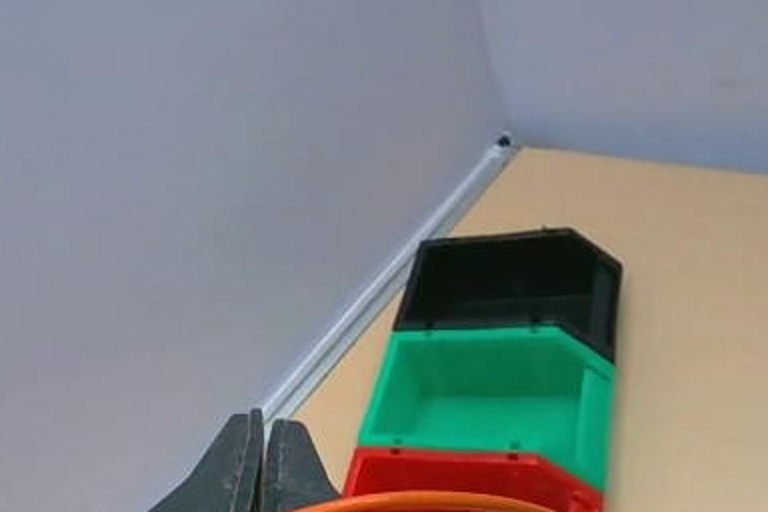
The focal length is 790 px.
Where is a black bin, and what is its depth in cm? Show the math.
Pixel: (523, 279)
Opposite edges: (412, 269), (616, 297)
Apparent size = √((616 - 412)² + (297 - 269)²) = 206 px
True size ≈ 18.0 cm
Depth = focal length × true size / apparent size = 790 × 18.0 / 206 = 69.0 cm
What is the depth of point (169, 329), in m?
0.68
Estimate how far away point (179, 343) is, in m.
0.70
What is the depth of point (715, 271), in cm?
70.0
